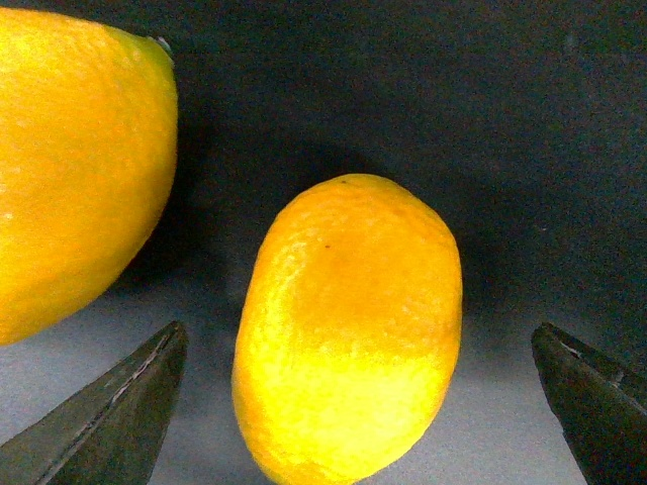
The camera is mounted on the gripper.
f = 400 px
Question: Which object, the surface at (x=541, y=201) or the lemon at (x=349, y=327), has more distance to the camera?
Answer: The surface at (x=541, y=201).

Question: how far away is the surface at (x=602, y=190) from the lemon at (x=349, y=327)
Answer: 12.2 cm.

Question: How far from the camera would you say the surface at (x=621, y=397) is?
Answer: 7.4 cm.

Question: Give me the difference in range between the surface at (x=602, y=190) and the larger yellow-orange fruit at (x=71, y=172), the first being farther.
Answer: 6.8 cm.

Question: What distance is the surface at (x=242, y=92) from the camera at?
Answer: 13.7 cm.

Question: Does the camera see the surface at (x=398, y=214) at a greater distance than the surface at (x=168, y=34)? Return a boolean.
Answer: False

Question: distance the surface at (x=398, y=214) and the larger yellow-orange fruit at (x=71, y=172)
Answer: 6.8 cm.

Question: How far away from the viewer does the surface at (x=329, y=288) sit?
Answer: 8.4 cm.

